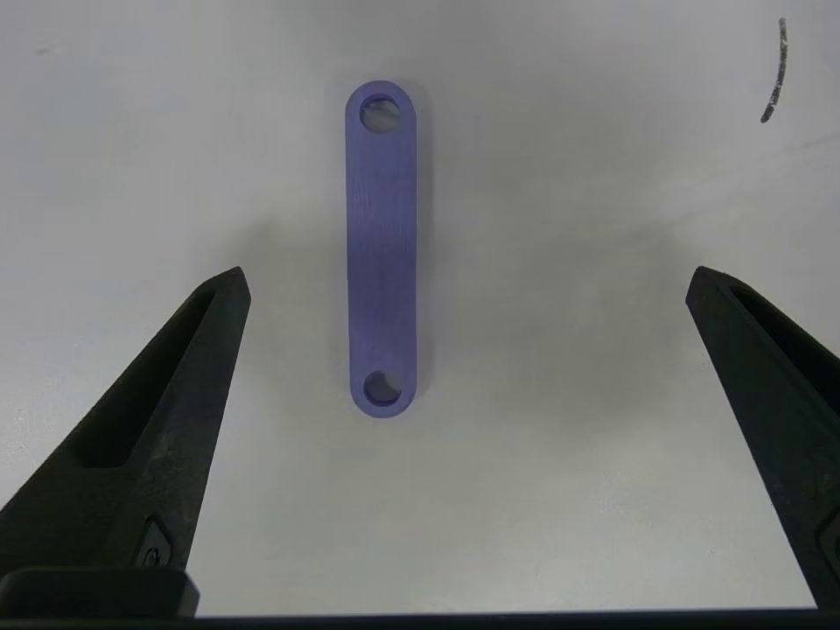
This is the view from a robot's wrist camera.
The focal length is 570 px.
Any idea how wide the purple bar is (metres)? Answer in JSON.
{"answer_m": 0.018}
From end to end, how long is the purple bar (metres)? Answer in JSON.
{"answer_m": 0.088}
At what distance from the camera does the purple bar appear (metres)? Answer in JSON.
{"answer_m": 0.148}
